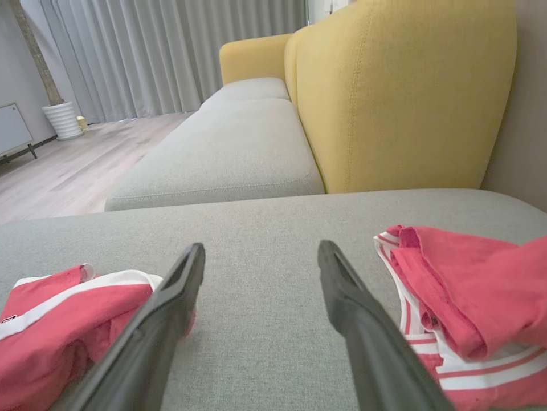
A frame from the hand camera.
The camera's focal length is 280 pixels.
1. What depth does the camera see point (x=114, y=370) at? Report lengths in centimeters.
Maybe 5.5 cm.
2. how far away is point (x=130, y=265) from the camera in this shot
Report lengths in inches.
13.5 in from the camera.
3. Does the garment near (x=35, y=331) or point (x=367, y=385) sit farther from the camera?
The garment near (x=35, y=331), I'd say.
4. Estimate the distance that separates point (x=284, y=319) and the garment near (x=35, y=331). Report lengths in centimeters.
They're about 20.9 cm apart.
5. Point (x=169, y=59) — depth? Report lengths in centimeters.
I'd say 349.9 cm.
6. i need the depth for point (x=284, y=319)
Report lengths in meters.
Point (x=284, y=319) sits about 0.258 m away.
